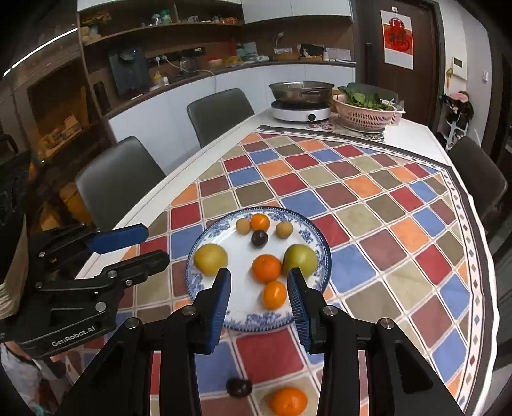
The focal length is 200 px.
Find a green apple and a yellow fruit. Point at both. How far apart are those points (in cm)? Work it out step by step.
Green apple: at (299, 259), depth ≈ 24.0 cm
Yellow fruit: at (210, 258), depth ≈ 26.3 cm
Offset across the image ≈ 11.7 cm
Depth offset = 26.3 - 24.0 = 2.3 cm
Straight-line distance = √(offset across the image² + depth offset²) = √(11.7² + 2.3²) = 11.9 cm
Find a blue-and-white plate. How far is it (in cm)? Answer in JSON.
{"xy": [317, 236], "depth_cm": 30.0}
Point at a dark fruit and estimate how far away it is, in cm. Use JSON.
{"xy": [238, 387], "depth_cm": 15.7}
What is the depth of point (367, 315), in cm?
21.2
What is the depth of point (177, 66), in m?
1.127
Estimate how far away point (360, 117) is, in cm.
52.7
